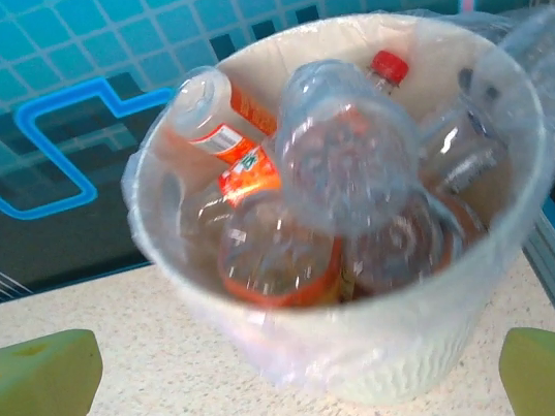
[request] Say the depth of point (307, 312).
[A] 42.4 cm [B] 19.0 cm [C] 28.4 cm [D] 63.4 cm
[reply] B
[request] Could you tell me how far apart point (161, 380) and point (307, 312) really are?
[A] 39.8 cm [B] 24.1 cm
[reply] A
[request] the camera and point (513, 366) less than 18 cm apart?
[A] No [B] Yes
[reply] B
